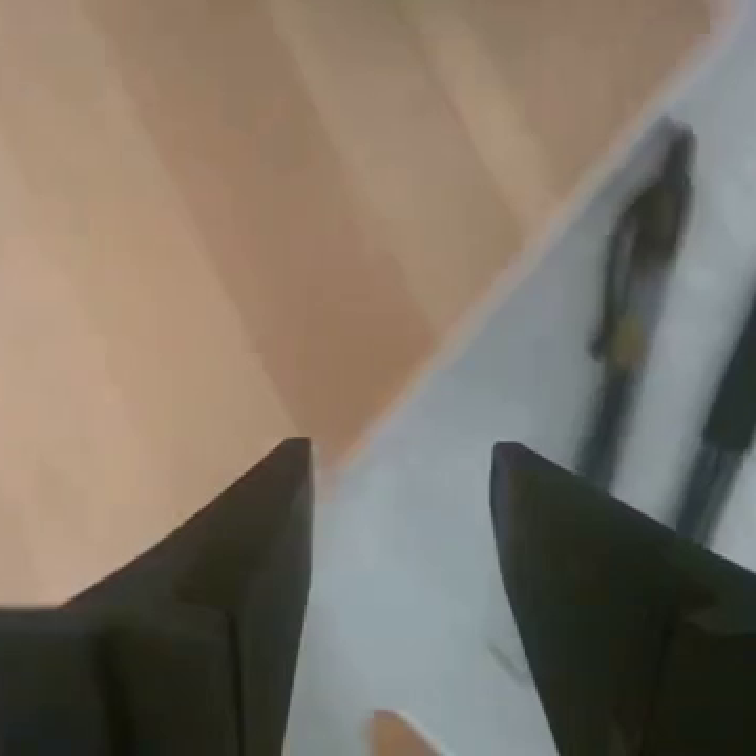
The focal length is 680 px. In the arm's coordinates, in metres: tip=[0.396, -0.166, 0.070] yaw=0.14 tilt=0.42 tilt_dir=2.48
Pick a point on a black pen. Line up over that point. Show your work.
Black pen: pixel (744, 395)
Where the gripper would land: (463, 432)
Gap right in the image ≈ 0.065 m
Gap up in the image ≈ 0.012 m
Image right, in the arm's axes = (cos(yaw), sin(yaw)) = (cos(0.14), sin(0.14)) = (0.990, 0.140)
Image up, in the arm's axes = (-sin(yaw), cos(yaw)) = (-0.140, 0.990)
Move = gap right × image right + gap up × image up = 0.065 × (0.990, 0.140) + 0.012 × (-0.140, 0.990) = (0.063, 0.021) m
New position = tip + move = (0.396, -0.166) + (0.063, 0.021) = (0.459, -0.145) m
Length of the move = √(0.063² + 0.021²) = 0.066 m
Lined up already (within 0.02 m)? 0.066 ≥ 0.02, so no
